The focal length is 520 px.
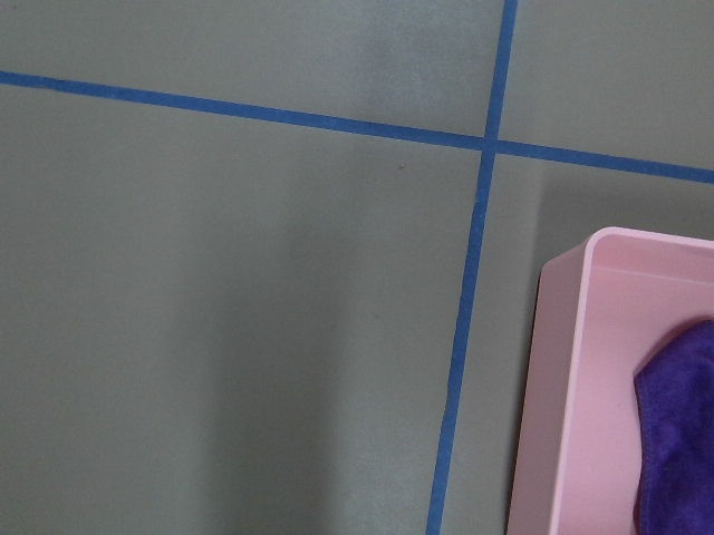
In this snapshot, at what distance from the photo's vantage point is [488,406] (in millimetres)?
376

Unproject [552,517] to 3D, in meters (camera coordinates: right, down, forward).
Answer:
(0.104, 0.134, 0.274)

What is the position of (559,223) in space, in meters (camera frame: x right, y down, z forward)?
(0.149, -0.031, 0.382)

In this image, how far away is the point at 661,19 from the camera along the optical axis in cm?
38.8

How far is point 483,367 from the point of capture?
0.38m

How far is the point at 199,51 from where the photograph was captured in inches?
15.68

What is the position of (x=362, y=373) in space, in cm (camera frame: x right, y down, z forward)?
(0.3, 8.0, 38.1)

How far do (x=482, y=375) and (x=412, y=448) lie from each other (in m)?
0.07

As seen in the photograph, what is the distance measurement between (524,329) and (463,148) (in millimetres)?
142

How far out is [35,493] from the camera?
0.39m

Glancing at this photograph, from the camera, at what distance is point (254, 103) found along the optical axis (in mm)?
395

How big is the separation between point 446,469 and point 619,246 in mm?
196

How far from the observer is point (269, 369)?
0.38 metres

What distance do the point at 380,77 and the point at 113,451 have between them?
1.136ft

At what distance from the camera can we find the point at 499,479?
0.37 meters

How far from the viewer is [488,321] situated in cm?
38.0

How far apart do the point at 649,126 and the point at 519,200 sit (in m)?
0.11

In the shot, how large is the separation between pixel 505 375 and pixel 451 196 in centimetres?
13.7
